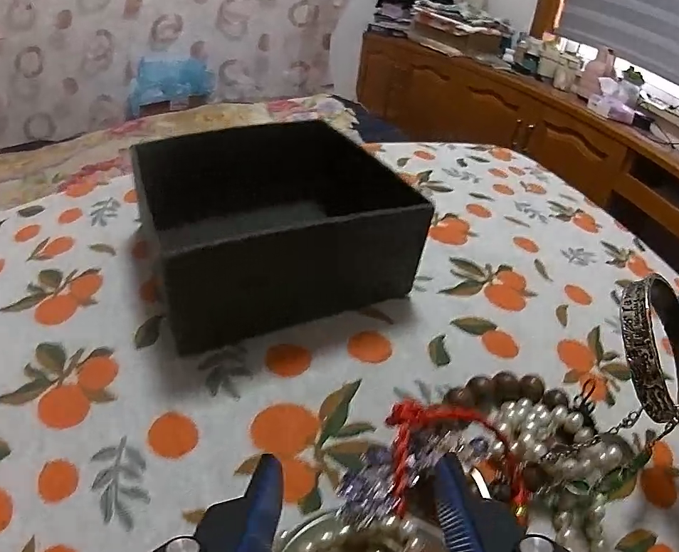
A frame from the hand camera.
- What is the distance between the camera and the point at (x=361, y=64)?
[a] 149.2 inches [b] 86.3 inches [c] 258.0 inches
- [b] 86.3 inches
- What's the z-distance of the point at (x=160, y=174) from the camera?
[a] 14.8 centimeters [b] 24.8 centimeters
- [b] 24.8 centimeters
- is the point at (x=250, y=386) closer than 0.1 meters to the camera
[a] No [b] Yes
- [a] No
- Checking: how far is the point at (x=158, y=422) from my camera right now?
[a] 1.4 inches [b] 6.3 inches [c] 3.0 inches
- [b] 6.3 inches
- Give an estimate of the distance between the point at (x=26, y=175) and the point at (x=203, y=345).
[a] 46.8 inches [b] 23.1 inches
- [a] 46.8 inches
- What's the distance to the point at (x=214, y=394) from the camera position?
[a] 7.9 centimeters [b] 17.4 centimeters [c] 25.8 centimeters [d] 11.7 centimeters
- [b] 17.4 centimeters
